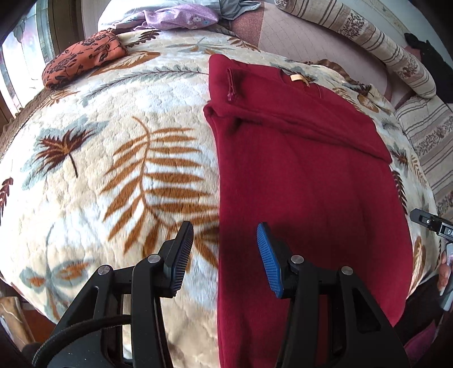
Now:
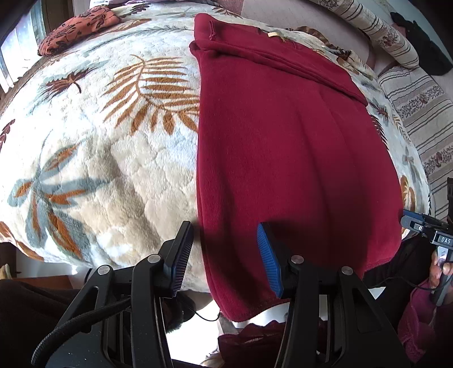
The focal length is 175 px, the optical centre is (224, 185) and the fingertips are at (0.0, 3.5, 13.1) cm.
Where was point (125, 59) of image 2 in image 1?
[127, 124]
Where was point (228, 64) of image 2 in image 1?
[249, 140]
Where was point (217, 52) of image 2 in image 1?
[237, 119]
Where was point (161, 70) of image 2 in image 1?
[170, 157]
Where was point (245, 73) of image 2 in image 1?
[268, 152]
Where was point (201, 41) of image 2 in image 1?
[219, 107]
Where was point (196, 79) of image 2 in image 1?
[214, 174]
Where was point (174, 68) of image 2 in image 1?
[185, 153]
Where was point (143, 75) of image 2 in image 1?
[148, 165]
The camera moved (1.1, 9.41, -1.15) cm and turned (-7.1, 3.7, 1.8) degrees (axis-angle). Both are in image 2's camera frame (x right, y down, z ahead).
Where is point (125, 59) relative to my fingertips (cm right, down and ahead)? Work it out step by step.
In image 1: (127, 124)
Lens distortion: too large to triangulate
Depth by eye ~ 17.7 cm
Right of the camera ~ -14.6 cm
Down from the camera ~ -18.7 cm
From the fingertips = (right, down, depth) - fingertips = (-14.6, -18.7, 17.7) - (0.0, 3.5, 13.1) = (-14.6, -22.2, 4.6) cm
Is that point where the fingertips would close? no
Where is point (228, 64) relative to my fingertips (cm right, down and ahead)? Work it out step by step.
In image 1: (249, 140)
Lens distortion: too large to triangulate
Depth by eye ~ 19.4 cm
Right of the camera ~ 0.6 cm
Down from the camera ~ -16.2 cm
From the fingertips = (right, down, depth) - fingertips = (0.6, -16.2, 19.4) - (0.0, 3.5, 13.1) = (0.6, -19.7, 6.3) cm
Is that point where the fingertips would close? no
